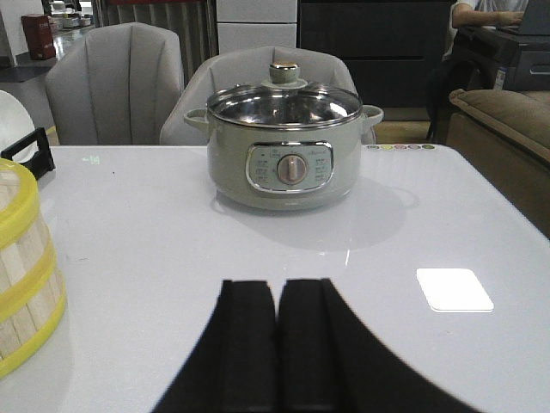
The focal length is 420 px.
I'm trying to figure out if the grey cooking pot seen at column 285, row 156 or the point at column 537, row 114 is closer to the camera. Which?
Answer: grey cooking pot seen at column 285, row 156
Tell me how far into the scene the point at column 140, row 33 sits, measured from the camera. I need it in cm. Roughly is fine.
Answer: 143
i need the depth for the point at column 454, row 68
I need it in cm. Roughly is fine.
Answer: 214
